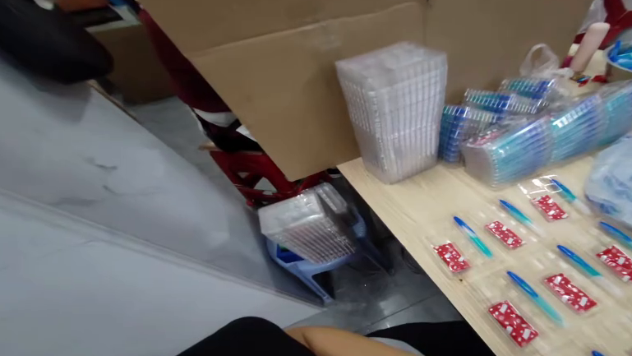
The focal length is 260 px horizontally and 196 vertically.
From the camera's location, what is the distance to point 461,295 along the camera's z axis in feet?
1.08

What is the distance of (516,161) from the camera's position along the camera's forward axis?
43.8 centimetres

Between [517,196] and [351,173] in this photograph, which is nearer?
[517,196]

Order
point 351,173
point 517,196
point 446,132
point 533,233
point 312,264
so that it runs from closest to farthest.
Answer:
point 533,233 < point 517,196 < point 446,132 < point 351,173 < point 312,264

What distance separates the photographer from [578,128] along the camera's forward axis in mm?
432

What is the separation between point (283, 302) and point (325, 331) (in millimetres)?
628

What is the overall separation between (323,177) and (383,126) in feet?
4.01

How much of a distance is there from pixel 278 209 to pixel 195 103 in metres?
0.59

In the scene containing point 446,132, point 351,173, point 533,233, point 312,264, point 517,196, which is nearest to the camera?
point 533,233

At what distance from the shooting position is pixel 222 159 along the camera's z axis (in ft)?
4.62

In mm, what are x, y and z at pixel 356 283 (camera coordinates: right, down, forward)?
(156, 611, 1071)

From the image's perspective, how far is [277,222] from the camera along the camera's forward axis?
0.64m

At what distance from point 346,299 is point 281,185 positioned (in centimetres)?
80.1

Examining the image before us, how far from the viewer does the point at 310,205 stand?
2.184 ft

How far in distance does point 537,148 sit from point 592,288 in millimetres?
348

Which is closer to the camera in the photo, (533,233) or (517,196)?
(533,233)

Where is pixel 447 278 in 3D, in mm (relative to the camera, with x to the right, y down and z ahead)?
(206, 216, 359)

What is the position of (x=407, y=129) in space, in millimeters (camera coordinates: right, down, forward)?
(164, -119, 478)

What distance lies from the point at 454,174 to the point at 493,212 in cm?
15.6

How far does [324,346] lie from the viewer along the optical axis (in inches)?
9.51

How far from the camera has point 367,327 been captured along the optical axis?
892 millimetres

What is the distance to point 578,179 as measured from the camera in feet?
1.45
